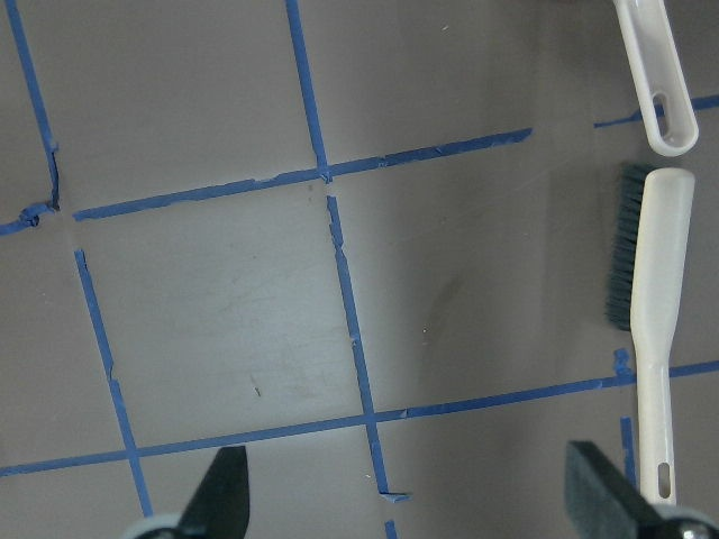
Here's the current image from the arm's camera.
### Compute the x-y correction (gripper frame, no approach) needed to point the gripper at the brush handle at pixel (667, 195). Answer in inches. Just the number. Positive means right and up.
+8.7, +3.5

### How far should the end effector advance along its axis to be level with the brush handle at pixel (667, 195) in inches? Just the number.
10.1

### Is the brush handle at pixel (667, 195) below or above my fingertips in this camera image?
above

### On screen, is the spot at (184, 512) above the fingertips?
no

